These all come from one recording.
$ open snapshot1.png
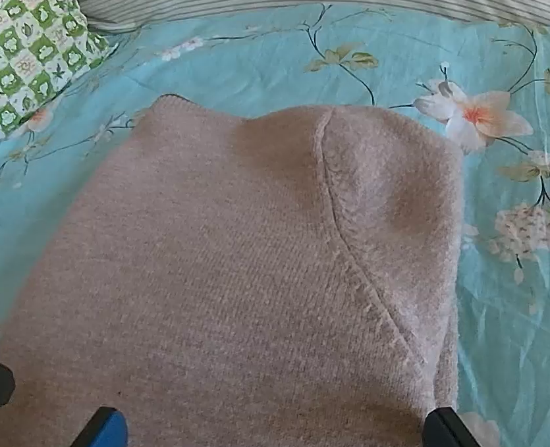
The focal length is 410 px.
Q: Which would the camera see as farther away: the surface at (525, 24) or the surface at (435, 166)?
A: surface at (525, 24)
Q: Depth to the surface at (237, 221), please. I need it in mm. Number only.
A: 189
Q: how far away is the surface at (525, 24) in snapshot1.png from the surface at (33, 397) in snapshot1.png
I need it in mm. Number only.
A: 607
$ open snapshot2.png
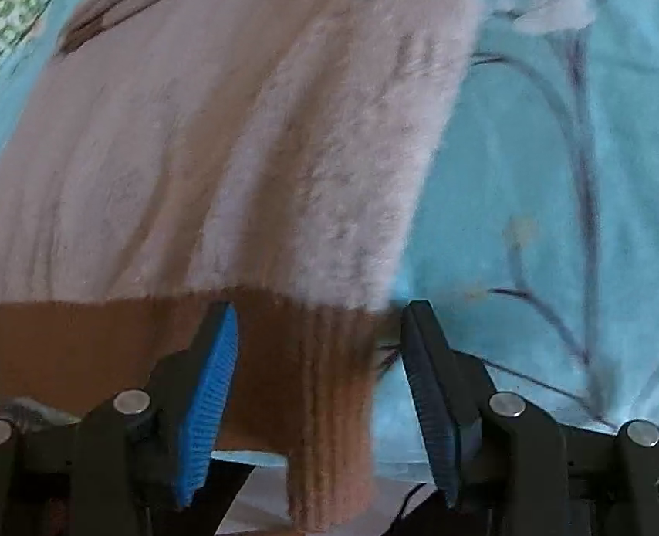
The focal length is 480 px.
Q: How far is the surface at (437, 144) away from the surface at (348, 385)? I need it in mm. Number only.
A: 68
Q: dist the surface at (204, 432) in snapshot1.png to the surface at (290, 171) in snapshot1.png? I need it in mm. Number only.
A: 139
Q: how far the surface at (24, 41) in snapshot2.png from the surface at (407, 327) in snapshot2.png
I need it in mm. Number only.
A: 820
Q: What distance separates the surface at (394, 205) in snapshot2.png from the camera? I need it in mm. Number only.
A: 118
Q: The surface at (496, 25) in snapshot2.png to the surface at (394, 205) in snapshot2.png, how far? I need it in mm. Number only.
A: 69
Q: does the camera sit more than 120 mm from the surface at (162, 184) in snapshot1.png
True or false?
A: True.
